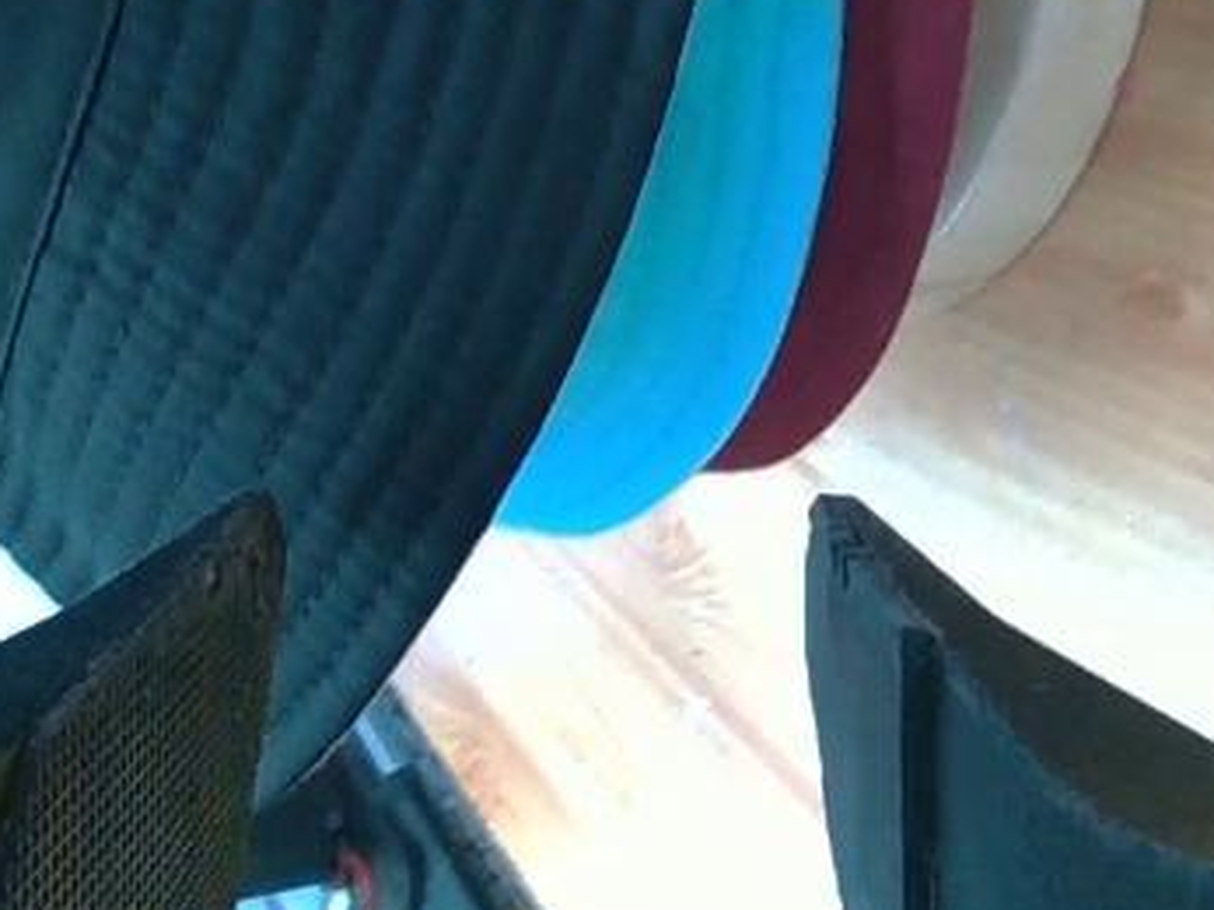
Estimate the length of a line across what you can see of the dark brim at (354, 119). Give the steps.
Physical size ≈ 5.6 cm
Edges: (108, 66), (642, 181)
Size in the image = √((642 - 108)² + (181 - 66)²) = 546 px
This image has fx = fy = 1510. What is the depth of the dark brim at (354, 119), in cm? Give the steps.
Depth = focal length × physical size / size in the image = 1510 × 5.6 / 546 = 15.5 cm
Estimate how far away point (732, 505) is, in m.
0.362
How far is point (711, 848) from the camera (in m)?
0.382
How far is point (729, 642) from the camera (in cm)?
36.9
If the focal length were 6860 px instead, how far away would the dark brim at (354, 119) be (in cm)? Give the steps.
Depth = focal length × physical size / size in the image = 6860 × 5.6 / 546 = 70.4 cm
